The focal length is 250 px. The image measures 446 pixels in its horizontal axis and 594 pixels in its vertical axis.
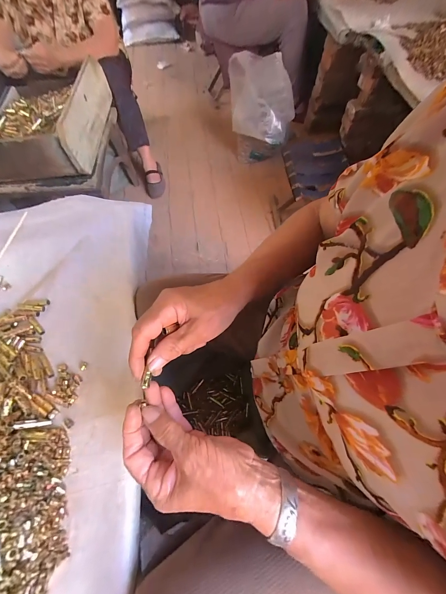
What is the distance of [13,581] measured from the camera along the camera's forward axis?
0.867 feet

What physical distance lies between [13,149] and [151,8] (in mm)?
2184

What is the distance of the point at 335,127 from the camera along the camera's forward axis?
1598 millimetres

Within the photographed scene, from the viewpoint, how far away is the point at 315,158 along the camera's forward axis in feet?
3.38

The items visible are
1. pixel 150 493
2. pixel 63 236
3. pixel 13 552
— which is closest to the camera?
pixel 150 493

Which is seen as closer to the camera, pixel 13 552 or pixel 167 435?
pixel 167 435

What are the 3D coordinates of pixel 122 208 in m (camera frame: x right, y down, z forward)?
(-0.208, -0.182, 0.523)

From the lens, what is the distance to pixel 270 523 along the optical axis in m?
0.21

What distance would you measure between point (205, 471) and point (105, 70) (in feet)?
4.13

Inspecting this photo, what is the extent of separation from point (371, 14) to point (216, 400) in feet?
5.62

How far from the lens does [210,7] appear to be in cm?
128.6

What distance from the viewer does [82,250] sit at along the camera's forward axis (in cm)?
45.2

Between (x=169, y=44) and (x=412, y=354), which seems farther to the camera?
(x=169, y=44)

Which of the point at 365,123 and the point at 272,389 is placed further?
the point at 365,123

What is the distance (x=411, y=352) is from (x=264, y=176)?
4.946 ft

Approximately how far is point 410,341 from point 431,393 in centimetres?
3.3

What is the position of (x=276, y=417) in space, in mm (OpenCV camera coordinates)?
(73, 162, 342)

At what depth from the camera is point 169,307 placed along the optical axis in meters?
0.25

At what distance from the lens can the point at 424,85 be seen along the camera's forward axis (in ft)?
3.44

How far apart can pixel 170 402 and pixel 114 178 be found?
1.21 meters

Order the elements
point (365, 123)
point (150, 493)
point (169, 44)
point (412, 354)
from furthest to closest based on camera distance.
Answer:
point (169, 44) → point (365, 123) → point (150, 493) → point (412, 354)

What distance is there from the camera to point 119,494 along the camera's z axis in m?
0.30

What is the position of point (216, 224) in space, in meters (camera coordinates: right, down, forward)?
(-0.036, -0.394, 1.386)
